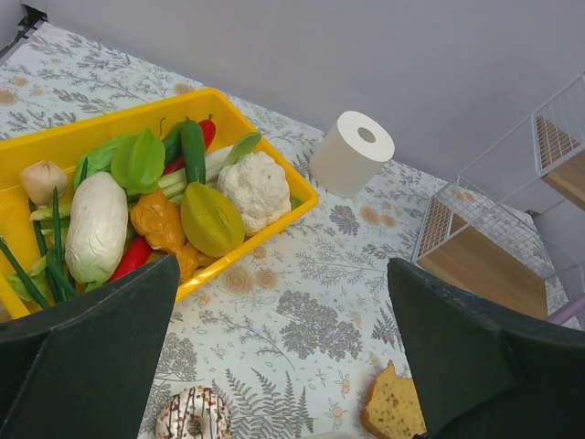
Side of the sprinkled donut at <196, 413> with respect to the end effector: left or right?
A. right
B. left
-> B
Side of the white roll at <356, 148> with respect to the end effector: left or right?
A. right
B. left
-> A
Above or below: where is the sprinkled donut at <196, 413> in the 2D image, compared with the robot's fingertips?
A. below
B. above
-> A
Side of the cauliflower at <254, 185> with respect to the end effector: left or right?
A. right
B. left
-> B
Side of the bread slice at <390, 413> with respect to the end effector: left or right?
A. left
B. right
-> B
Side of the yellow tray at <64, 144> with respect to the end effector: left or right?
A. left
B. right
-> A
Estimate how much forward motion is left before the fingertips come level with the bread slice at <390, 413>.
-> 1.5 cm
